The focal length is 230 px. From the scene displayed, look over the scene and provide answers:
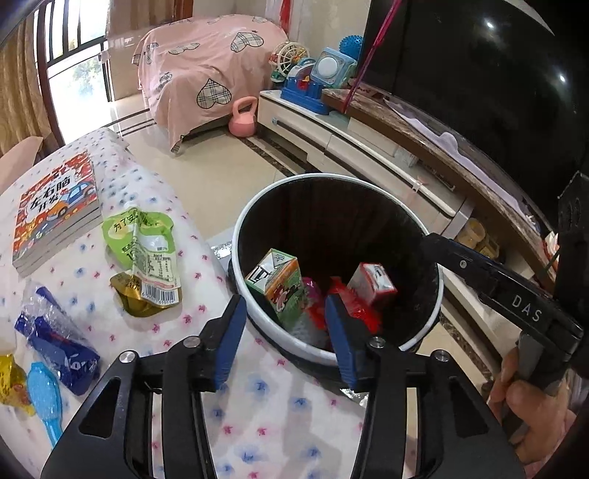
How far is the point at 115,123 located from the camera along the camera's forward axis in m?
1.559

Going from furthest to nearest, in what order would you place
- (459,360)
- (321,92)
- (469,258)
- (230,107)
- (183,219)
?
(230,107)
(321,92)
(459,360)
(183,219)
(469,258)

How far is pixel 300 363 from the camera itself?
0.497 feet

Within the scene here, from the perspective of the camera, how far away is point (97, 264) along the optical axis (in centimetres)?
17.7

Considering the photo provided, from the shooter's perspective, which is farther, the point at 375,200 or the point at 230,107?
the point at 230,107

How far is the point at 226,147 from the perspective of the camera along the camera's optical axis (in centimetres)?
121.7

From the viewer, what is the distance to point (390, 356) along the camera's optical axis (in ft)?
0.219

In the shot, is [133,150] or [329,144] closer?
[329,144]

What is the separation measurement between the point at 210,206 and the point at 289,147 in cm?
57.0

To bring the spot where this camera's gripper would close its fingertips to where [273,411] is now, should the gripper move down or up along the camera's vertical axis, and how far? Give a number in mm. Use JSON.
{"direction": "down", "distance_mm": 84}

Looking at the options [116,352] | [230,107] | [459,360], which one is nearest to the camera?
[116,352]

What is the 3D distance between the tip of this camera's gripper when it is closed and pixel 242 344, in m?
0.054

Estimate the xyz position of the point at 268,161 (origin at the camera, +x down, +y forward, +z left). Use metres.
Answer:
(-0.433, 1.165, 0.081)

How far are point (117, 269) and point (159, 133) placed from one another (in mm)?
1558

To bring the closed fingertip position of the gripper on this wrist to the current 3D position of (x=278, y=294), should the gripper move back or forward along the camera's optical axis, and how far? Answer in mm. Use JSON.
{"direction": "forward", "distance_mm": 69}

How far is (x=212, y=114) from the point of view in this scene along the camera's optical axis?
112.5cm

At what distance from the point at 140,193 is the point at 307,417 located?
0.948ft

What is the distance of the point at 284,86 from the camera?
3.312 feet

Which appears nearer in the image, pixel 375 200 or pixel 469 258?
pixel 469 258

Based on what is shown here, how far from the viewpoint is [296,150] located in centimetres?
113.3

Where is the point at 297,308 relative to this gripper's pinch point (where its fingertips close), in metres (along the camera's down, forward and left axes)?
(0.035, 0.100, -0.015)

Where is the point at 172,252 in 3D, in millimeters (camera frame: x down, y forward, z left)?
(9, 191, 102)

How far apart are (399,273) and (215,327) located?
8.89 inches

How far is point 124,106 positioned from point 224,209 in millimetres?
2476

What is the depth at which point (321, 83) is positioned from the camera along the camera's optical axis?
2.930ft

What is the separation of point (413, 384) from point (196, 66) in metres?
1.468

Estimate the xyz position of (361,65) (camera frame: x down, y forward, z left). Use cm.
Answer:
(-80.6, 75.7, -35.7)
